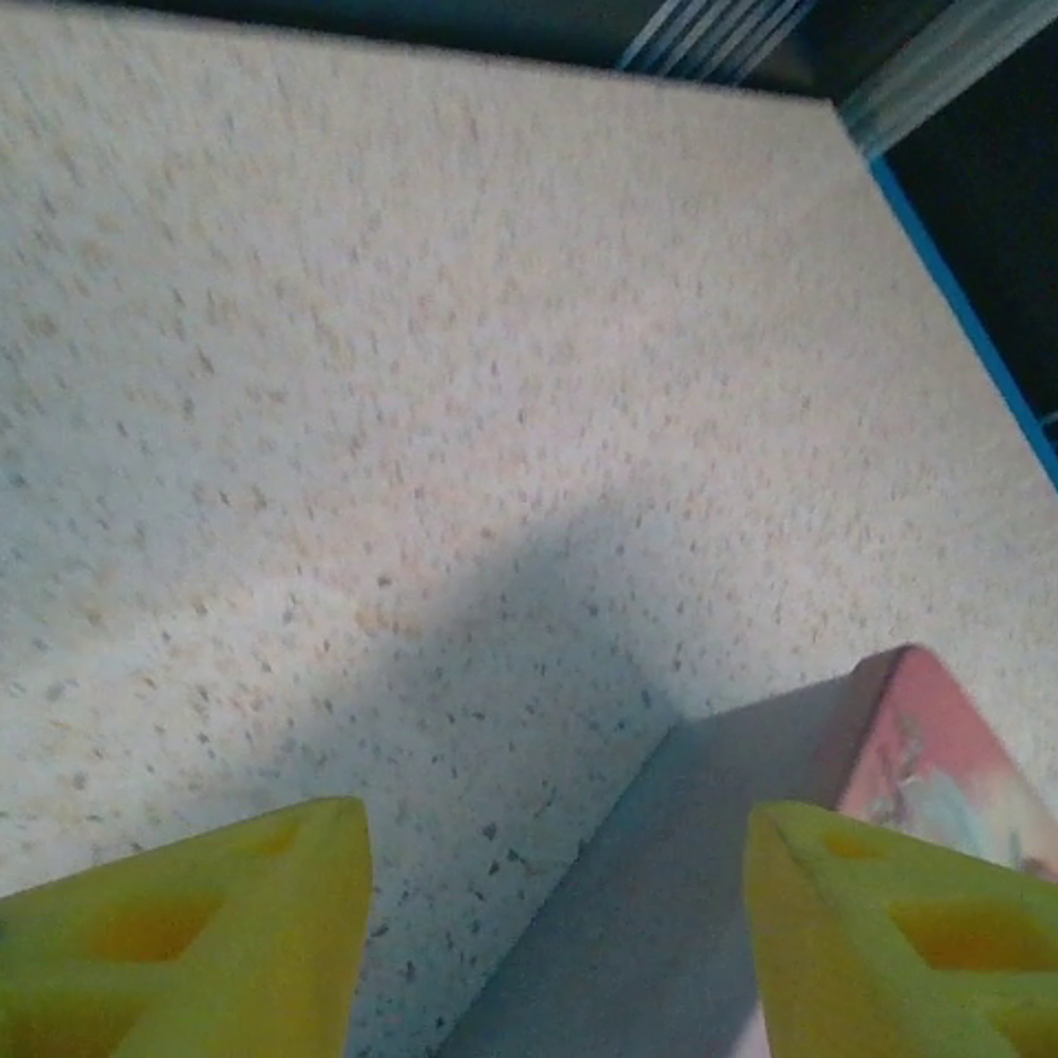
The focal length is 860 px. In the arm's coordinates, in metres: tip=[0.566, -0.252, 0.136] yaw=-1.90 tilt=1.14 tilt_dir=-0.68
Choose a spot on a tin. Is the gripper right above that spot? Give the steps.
Tin: at (944, 761)
Spot straight below the gripper: (218, 933)
Gap right in the image ≈ 0.134 m
Gap up in the image ≈ 0.040 m
Image right, in the arm's axes = (cos(yaw), sin(yaw)) = (cos(-1.90), sin(-1.90)) = (-0.323, -0.946)
Image up, in the arm's axes = (-sin(yaw), cos(yaw)) = (0.946, -0.323)
Move = gap right × image right + gap up × image up = 0.134 × (-0.323, -0.946) + 0.040 × (0.946, -0.323) = (-0.005, -0.140) m
Target = tip + move = (0.566, -0.252) + (-0.005, -0.140) = (0.561, -0.392) m
Length of the move = √((-0.005)² + (-0.140)²) = 0.140 m
Lined up (within 0.02 m)? 0.140 ≥ 0.02, so no
